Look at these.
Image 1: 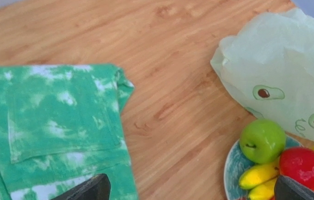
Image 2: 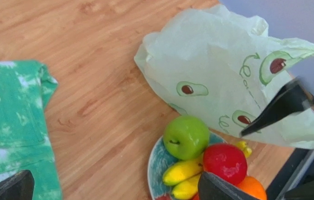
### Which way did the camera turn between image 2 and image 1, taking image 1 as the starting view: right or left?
Right

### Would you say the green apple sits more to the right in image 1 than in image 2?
Yes

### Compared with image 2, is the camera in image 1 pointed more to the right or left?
Left

